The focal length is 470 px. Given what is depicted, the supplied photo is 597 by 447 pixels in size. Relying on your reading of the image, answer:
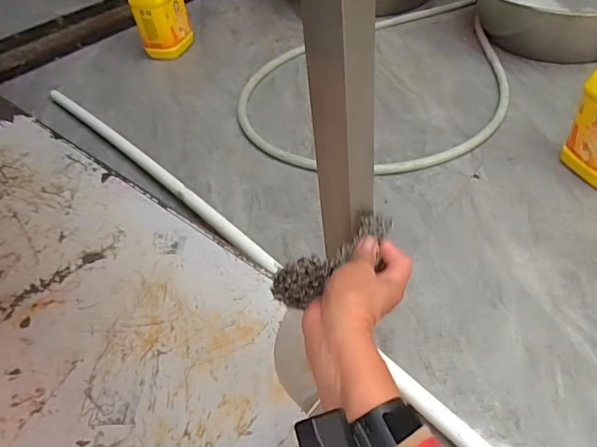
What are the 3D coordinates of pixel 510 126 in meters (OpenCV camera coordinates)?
(0.605, -0.278, 1.288)

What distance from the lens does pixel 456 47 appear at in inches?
67.30

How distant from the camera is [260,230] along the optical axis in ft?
3.59

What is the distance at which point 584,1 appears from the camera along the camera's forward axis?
1.56m

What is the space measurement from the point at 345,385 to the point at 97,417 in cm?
40.1

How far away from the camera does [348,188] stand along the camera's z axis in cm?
41.2

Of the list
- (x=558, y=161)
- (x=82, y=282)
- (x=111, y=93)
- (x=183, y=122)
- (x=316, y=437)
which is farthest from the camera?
(x=111, y=93)

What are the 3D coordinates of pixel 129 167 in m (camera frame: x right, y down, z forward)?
(-0.445, -0.148, 1.285)

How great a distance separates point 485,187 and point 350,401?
0.91 metres

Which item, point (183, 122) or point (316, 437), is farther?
point (183, 122)

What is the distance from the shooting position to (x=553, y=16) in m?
1.49

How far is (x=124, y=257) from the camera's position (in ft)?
2.62

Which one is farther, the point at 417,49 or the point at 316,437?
the point at 417,49

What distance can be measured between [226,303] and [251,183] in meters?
0.56

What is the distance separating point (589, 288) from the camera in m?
0.88

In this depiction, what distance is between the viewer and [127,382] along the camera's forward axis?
0.64m

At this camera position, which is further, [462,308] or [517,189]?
[517,189]

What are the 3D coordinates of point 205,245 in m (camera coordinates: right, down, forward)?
(-0.154, 0.037, 0.800)

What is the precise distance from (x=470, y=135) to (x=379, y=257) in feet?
3.11

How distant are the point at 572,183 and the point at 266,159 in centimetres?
78.9

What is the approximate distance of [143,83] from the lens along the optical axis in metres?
1.71

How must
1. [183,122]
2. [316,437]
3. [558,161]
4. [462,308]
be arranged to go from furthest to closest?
[183,122] > [558,161] > [462,308] > [316,437]

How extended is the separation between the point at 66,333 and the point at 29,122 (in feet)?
2.22
